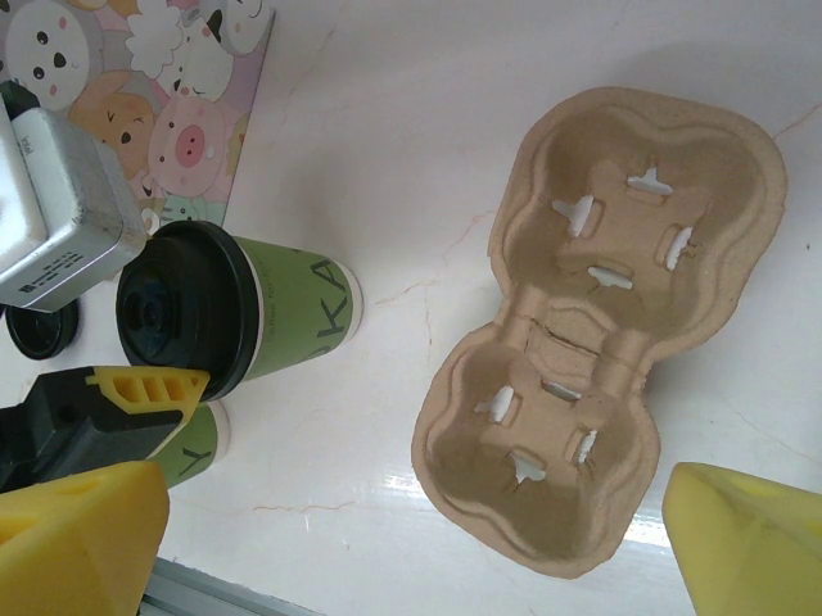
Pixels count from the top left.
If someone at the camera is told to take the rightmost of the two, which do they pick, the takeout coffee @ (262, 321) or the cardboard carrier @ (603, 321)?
the cardboard carrier
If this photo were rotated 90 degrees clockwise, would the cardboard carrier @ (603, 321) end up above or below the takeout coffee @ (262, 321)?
below
